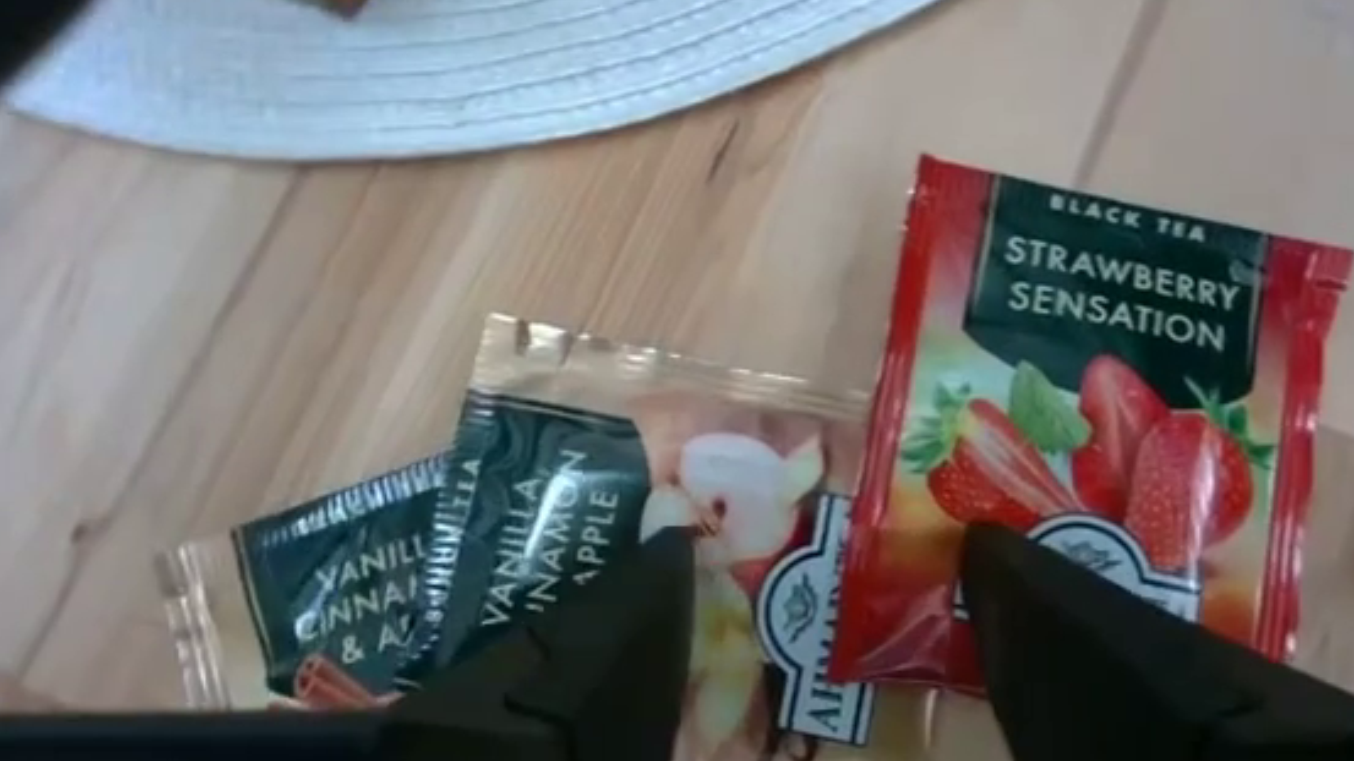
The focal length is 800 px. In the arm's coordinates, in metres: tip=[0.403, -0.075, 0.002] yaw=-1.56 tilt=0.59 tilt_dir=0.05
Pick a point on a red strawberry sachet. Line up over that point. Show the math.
Red strawberry sachet: pixel (1103, 444)
Spot straight below the gripper: (838, 564)
Error right in the picture ~ 0.037 m
Error up in the picture ~ 0.017 m
Picture right, in the arm's axes = (cos(yaw), sin(yaw)) = (cos(-1.56), sin(-1.56)) = (0.011, -1.000)
Picture up, in the arm's axes = (-sin(yaw), cos(yaw)) = (1.000, 0.011)
Move = error right * picture right + error up * picture up = 0.037 * (0.011, -1.000) + 0.017 * (1.000, 0.011) = (0.017, -0.037) m
New position = tip + move = (0.403, -0.075) + (0.017, -0.037) = (0.420, -0.112) m
Length of the move = sqrt(0.017**2 + (-0.037)**2) = 0.041 m
Lined up already (within 0.02 m)? 0.041 >= 0.02, so no
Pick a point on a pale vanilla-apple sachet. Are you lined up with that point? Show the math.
Pale vanilla-apple sachet: pixel (713, 502)
Spot straight below the gripper: (838, 564)
Error right in the picture ~ -0.018 m
Error up in the picture ~ 0.009 m
Picture right, in the arm's axes = (cos(yaw), sin(yaw)) = (cos(-1.56), sin(-1.56)) = (0.011, -1.000)
Picture up, in the arm's axes = (-sin(yaw), cos(yaw)) = (1.000, 0.011)
Move = error right * picture right + error up * picture up = -0.018 * (0.011, -1.000) + 0.009 * (1.000, 0.011) = (0.009, 0.018) m
New position = tip + move = (0.403, -0.075) + (0.009, 0.018) = (0.412, -0.057) m
Length of the move = sqrt(0.009**2 + 0.018**2) = 0.02012 m
Lined up (within 0.02 m)? 0.02012 >= 0.02, so no
